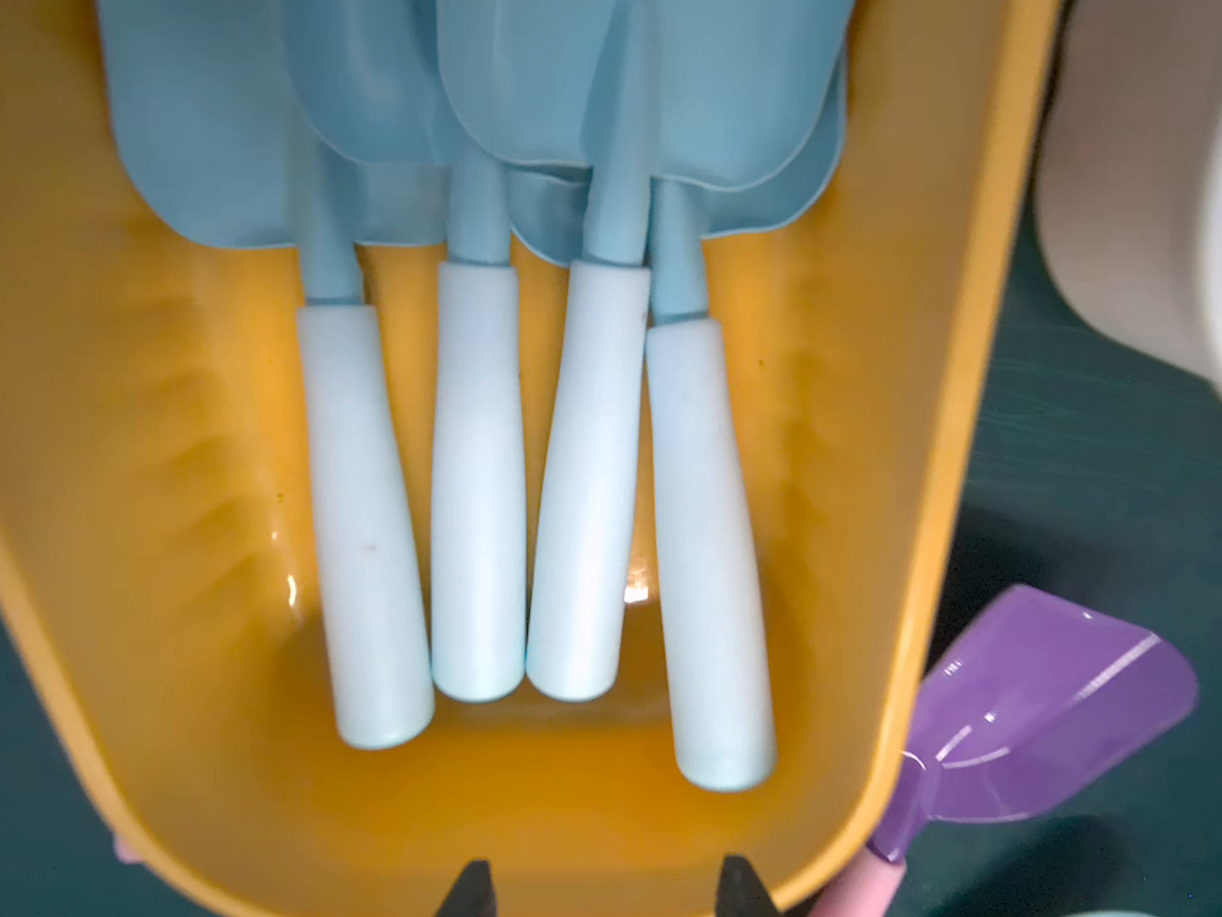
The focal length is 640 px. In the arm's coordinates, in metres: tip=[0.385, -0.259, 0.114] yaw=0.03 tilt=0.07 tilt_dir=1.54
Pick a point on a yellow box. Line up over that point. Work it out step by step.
Yellow box: pixel (92, 355)
Spot straight below the gripper: (608, 587)
Offset right in the image ≈ -0.102 m
Offset up in the image ≈ 0.057 m
Image right, in the arm's axes = (cos(yaw), sin(yaw)) = (cos(0.03), sin(0.03)) = (1.000, 0.030)
Image up, in the arm's axes = (-sin(yaw), cos(yaw)) = (-0.030, 1.000)
Move = offset right × image right + offset up × image up = -0.102 × (1.000, 0.030) + 0.057 × (-0.030, 1.000) = (-0.104, 0.054) m
Target = tip + move = (0.385, -0.259) + (-0.104, 0.054) = (0.281, -0.205) m
Distance to move = √((-0.104)² + 0.054²) = 0.117 m
Already lined up (within 0.02 m)? 0.117 ≥ 0.02, so no
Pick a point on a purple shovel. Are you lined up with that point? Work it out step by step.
Purple shovel: pixel (1054, 686)
Spot straight below the gripper: (608, 587)
Offset right in the image ≈ 0.129 m
Offset up in the image ≈ -0.039 m
Image right, in the arm's axes = (cos(yaw), sin(yaw)) = (cos(0.03), sin(0.03)) = (1.000, 0.030)
Image up, in the arm's axes = (-sin(yaw), cos(yaw)) = (-0.030, 1.000)
Move = offset right × image right + offset up × image up = 0.129 × (1.000, 0.030) + (-0.039) × (-0.030, 1.000) = (0.130, -0.035) m
Target = tip + move = (0.385, -0.259) + (0.130, -0.035) = (0.515, -0.294) m
Distance to move = √(0.130² + (-0.035)²) = 0.135 m
Lined up (within 0.02 m)? 0.135 ≥ 0.02, so no
